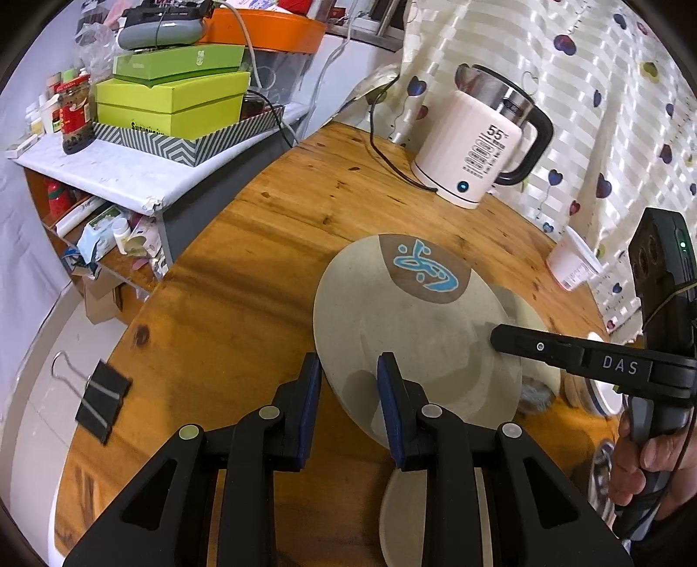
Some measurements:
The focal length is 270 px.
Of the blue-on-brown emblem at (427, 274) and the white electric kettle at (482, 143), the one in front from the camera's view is the blue-on-brown emblem.
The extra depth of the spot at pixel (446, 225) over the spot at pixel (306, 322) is 157 millimeters.
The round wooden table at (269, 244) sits 227 millimeters from the camera.
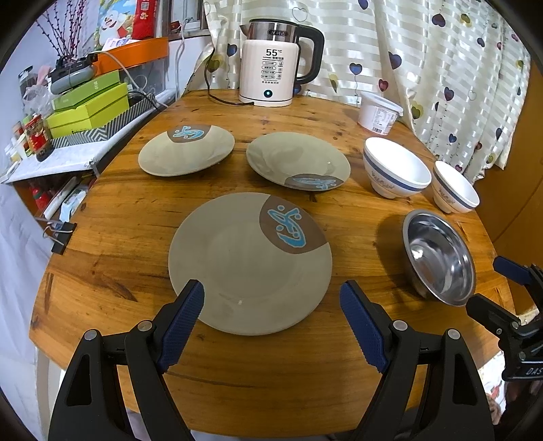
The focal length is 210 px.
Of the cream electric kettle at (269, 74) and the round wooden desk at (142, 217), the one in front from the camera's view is the round wooden desk.
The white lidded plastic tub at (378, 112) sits 391 millimeters from the camera.
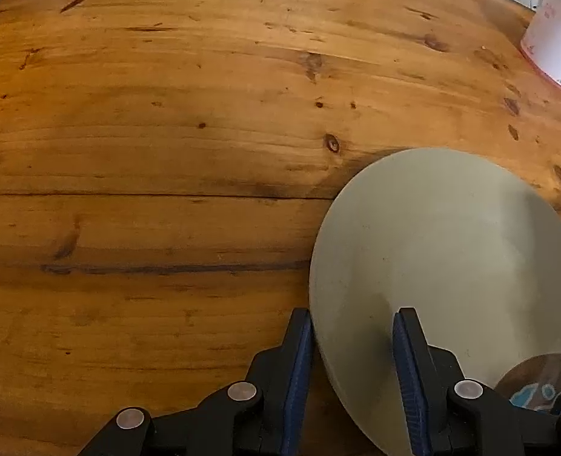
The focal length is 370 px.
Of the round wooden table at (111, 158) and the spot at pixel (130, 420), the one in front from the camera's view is the spot at pixel (130, 420).
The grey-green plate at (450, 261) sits 149 millimeters from the camera.
